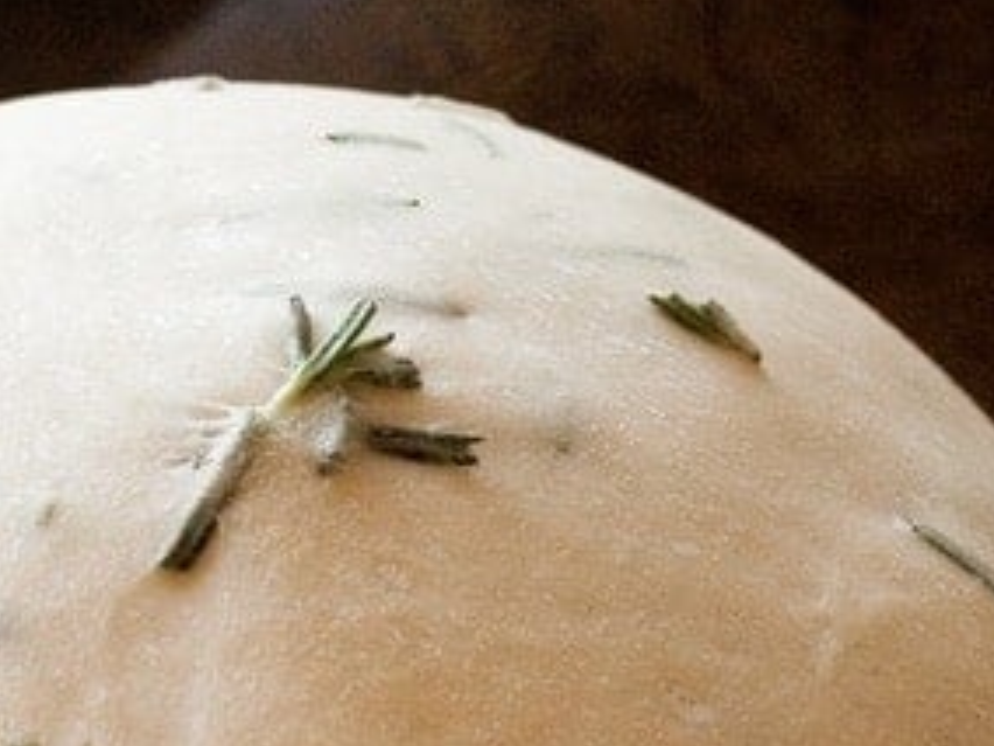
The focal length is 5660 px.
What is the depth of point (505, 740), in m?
0.422
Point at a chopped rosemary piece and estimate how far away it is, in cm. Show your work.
Position in the image: (299, 390)
Opposite edges: (155, 562), (407, 355)
Size in the image = sqrt((407 - 155)**2 + (562 - 355)**2) = 326 px
True size ~ 2.5 cm
Depth = focal length * true size / size in the image = 5660 * 2.5 / 326 = 43.4 cm
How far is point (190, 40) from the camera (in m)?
0.570
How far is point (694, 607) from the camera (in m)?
0.433
